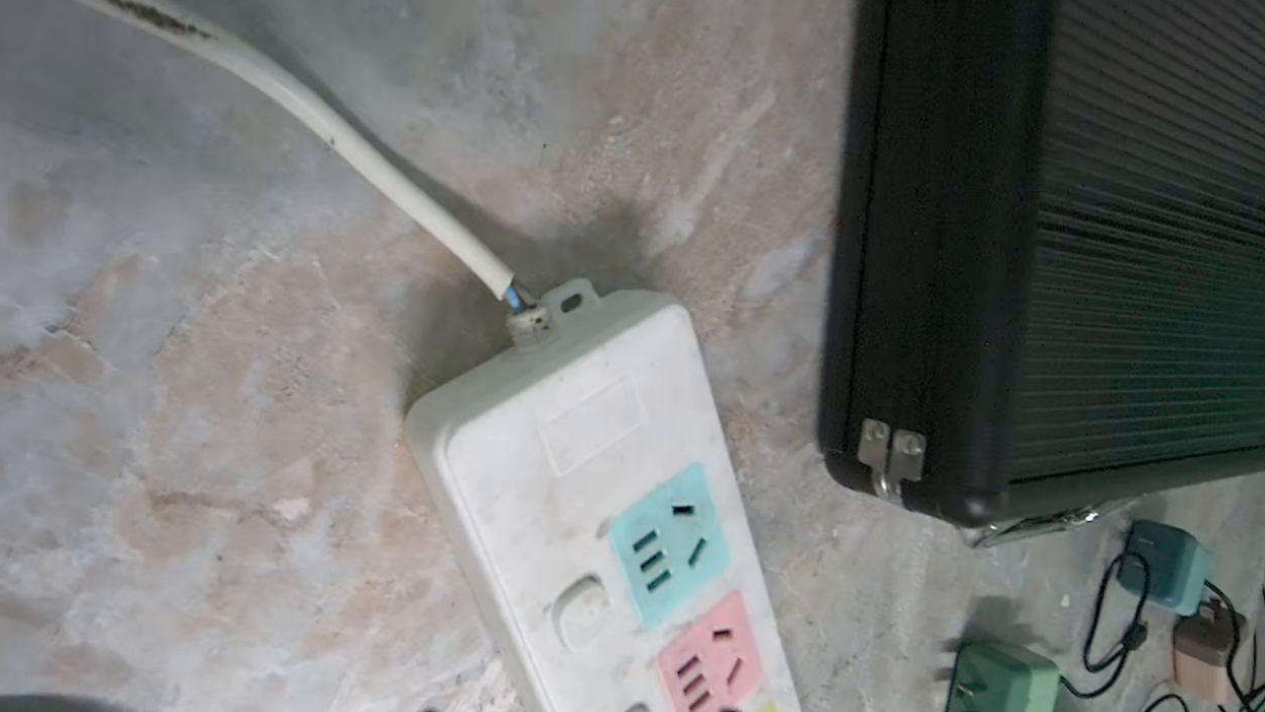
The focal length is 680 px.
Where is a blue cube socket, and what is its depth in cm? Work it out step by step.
Position in the image: (668, 545)
Edges: (624, 578), (717, 516)
Apparent size = √((717 - 624)² + (578 - 516)²) = 112 px
Physical size ≈ 3.3 cm
Depth = focal length × physical size / apparent size = 680 × 3.3 / 112 = 20.0 cm
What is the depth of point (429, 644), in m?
0.194
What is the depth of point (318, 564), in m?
0.176
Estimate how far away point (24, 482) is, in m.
0.144
